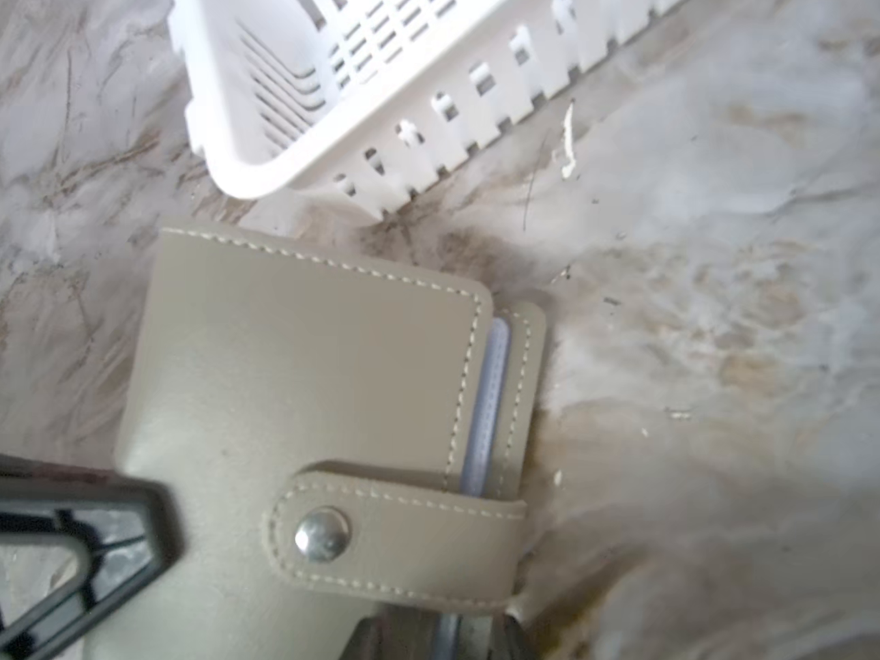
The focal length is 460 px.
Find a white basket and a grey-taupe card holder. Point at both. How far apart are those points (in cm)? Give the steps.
White basket: pixel (294, 106), depth ≈ 14.4 cm
Grey-taupe card holder: pixel (303, 391), depth ≈ 9.0 cm
Offset in the image plane ≈ 8.4 cm
Depth offset = 14.4 - 9.0 = 5.4 cm
Straight-line distance = sqrt(offset in the image plane^2 + depth offset^2) = sqrt(8.4^2 + 5.4^2) = 10.0 cm
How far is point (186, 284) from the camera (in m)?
0.09
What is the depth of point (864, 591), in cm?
7.8
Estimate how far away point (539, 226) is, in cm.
11.4
